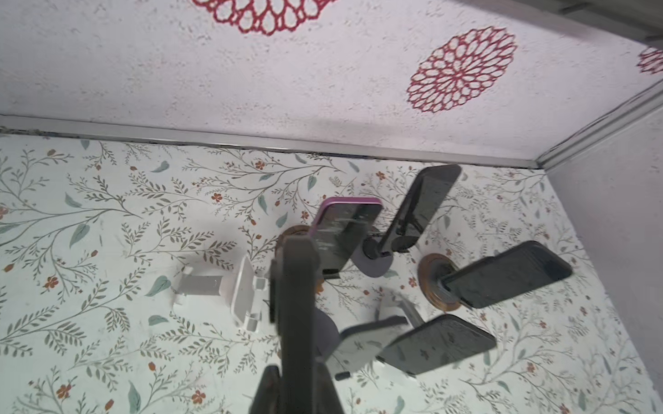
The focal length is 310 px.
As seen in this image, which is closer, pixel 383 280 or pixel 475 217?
pixel 383 280

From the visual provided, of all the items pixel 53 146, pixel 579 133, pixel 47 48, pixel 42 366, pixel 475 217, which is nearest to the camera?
pixel 42 366

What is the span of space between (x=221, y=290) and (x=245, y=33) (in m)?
0.302

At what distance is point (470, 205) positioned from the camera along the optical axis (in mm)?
673

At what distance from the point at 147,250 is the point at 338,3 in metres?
0.385

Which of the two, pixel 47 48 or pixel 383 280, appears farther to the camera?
pixel 383 280

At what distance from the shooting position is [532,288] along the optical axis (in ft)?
1.443

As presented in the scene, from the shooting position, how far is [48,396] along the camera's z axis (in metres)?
0.287

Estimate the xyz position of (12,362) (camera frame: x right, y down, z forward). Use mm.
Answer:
(-335, 154, 284)

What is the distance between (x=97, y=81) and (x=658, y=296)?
108.9 centimetres

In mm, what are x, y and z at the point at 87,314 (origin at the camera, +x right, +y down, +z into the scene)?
(-285, 117, 327)

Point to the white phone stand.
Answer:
[243,290]

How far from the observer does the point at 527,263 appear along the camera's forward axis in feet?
1.373

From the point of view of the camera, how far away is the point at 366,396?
0.424 meters

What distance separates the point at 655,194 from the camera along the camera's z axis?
0.714 metres

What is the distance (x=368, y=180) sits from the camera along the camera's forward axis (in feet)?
1.924

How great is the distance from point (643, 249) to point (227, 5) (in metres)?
0.921

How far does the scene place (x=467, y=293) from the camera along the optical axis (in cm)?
49.6
